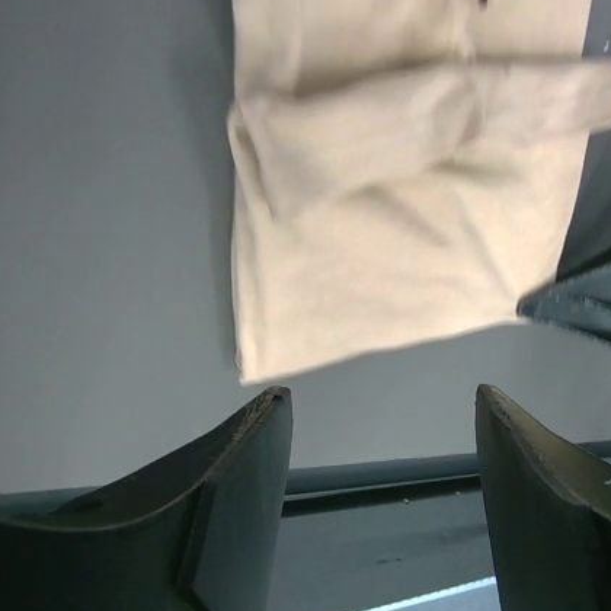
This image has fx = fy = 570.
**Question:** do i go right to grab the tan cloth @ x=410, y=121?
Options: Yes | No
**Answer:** Yes

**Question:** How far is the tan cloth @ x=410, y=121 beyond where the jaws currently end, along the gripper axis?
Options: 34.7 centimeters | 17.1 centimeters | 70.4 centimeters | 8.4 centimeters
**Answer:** 17.1 centimeters

